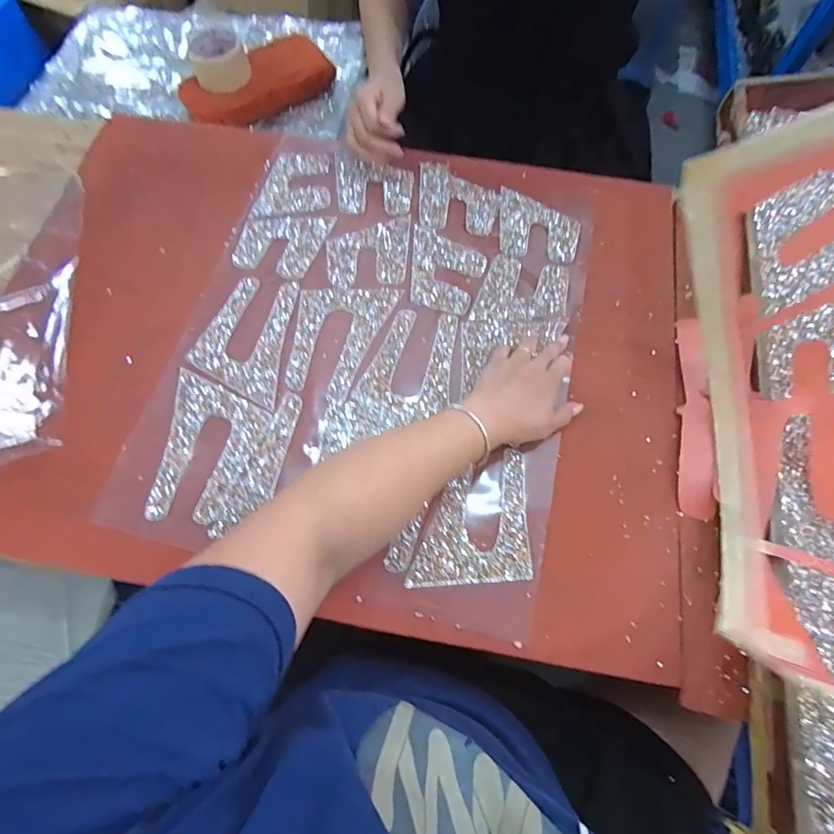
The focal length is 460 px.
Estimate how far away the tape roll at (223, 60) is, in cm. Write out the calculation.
Endpoints: (219, 27), (219, 93)
True span ≈ 11.4 cm
Apparent span = 93 − 27 = 66 px
Distance = focal length × true span ÷ apparent span = 460 × 11.4 ÷ 66 = 79.5 cm
